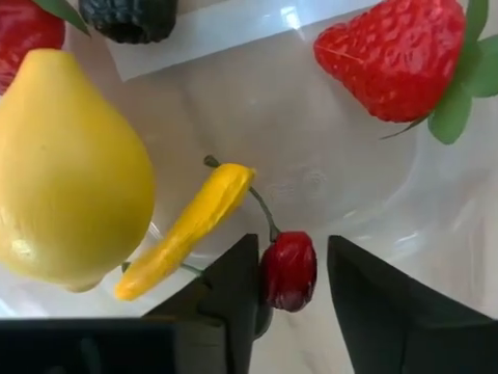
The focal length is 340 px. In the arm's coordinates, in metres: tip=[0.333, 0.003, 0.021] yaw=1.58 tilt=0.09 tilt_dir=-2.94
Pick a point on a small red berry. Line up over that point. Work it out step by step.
Small red berry: pixel (288, 264)
Going straight down, the gripper lands at: (294, 248)
Offset right in the picture ~ -0.003 m
Offset up in the picture ~ 0.002 m
Picture right, in the arm's axes = (cos(yaw), sin(yaw)) = (cos(1.58), sin(1.58)) = (-0.009, 1.000)
Picture up, in the arm's axes = (-sin(yaw), cos(yaw)) = (-1.000, -0.009)
Move = offset right * picture right + offset up * picture up = -0.003 * (-0.009, 1.000) + 0.002 * (-1.000, -0.009) = (-0.002, -0.003) m
Goal = tip + move = (0.333, 0.003) + (-0.002, -0.003) = (0.331, 0.000) m
Length of the move = sqrt((-0.002)**2 + (-0.003)**2) = 0.004 m
Lined up before moving (within 0.02 m)? 0.004 < 0.02, so yes
